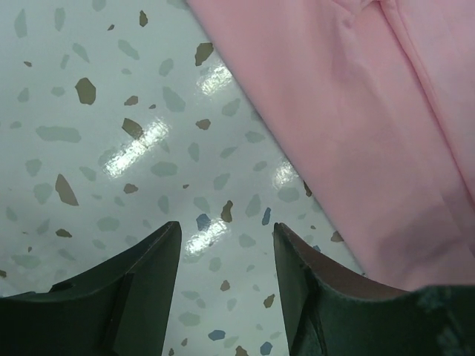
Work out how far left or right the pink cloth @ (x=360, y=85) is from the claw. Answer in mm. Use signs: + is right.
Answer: 103
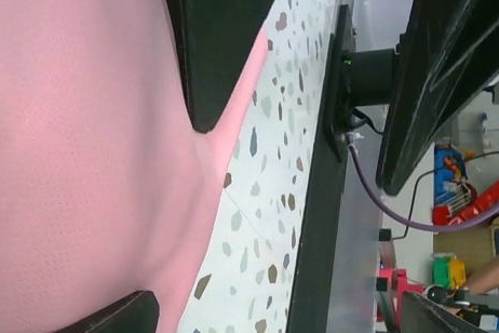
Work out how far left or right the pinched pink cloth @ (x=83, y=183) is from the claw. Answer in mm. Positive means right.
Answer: -54
